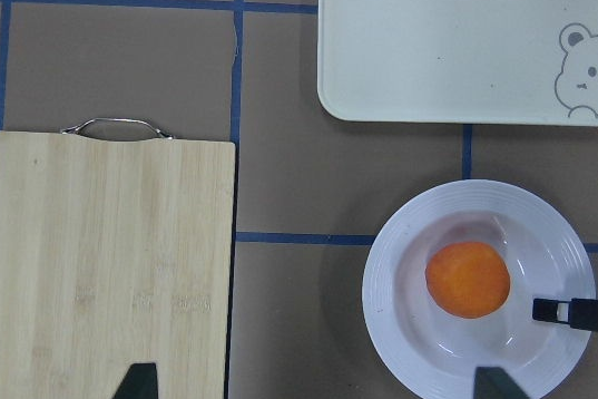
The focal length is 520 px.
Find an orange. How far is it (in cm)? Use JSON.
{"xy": [467, 275], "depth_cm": 47.9}
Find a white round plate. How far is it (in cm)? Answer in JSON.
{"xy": [432, 350], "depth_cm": 50.3}
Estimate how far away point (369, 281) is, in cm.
49.9
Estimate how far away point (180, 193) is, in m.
0.523
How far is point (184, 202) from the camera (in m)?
0.522
